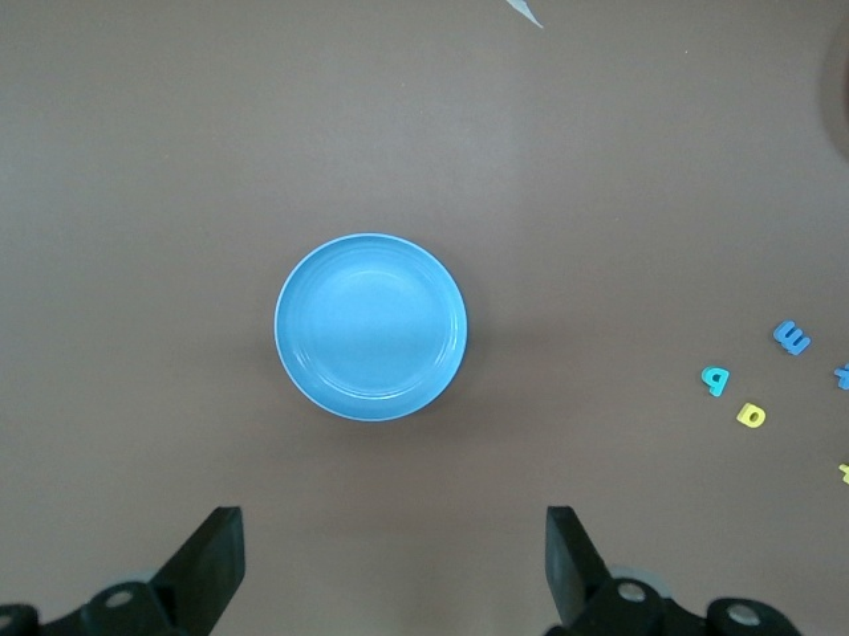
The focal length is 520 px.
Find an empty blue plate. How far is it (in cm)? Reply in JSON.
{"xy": [373, 327], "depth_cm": 54.7}
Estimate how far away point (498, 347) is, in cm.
56.1
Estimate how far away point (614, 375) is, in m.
0.569
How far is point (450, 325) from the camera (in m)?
0.543
